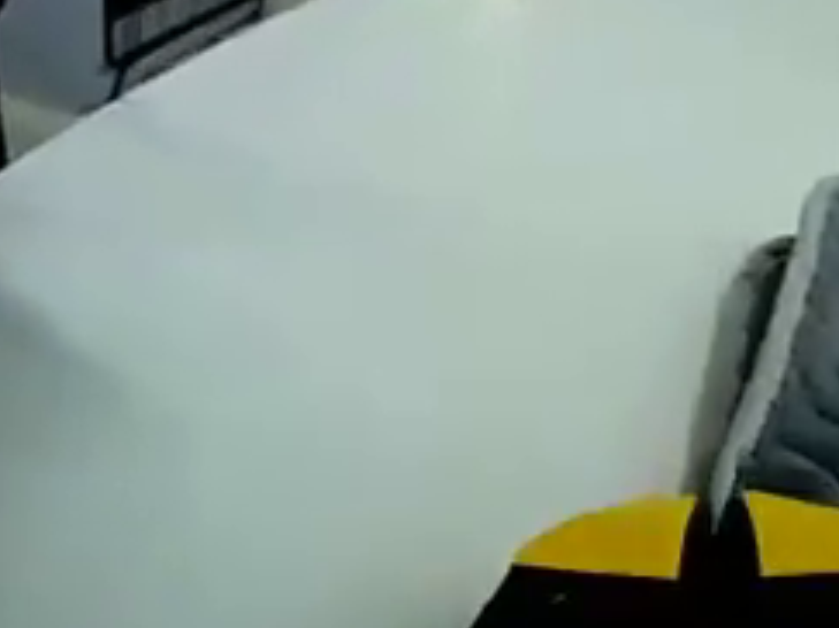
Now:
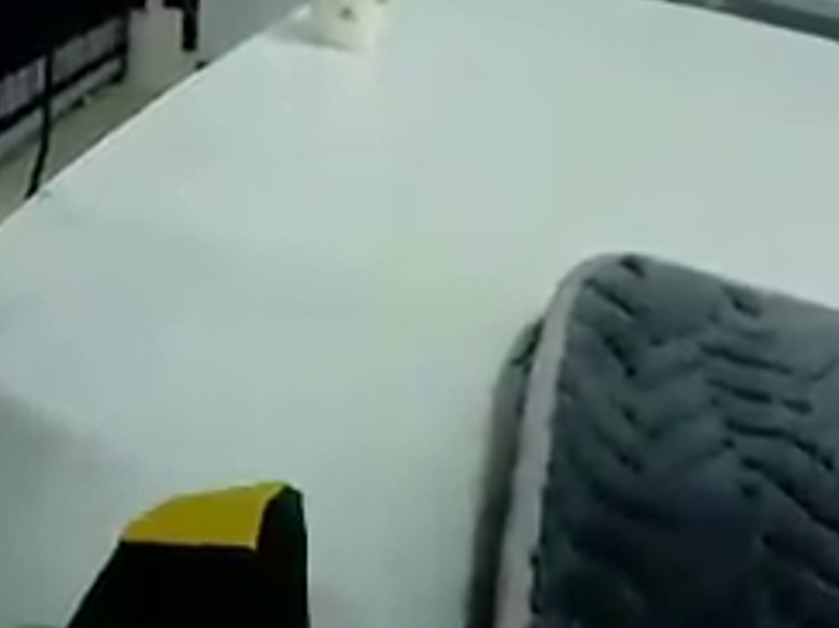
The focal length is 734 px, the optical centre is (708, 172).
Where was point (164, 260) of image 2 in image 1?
[245, 182]
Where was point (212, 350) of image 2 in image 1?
[280, 286]
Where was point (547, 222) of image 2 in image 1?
[690, 183]
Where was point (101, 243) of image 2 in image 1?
[179, 158]
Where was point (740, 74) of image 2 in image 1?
out of view
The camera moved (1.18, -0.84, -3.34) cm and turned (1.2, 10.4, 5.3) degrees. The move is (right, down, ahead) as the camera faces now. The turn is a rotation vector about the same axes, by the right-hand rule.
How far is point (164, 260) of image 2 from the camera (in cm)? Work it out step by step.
Match in image 1: (245, 182)
Lens distortion: too large to triangulate
Depth by eye ≈ 19.2 cm
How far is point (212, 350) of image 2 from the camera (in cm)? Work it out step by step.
Match in image 1: (280, 286)
Lens distortion: too large to triangulate
Depth by eye ≈ 16.6 cm
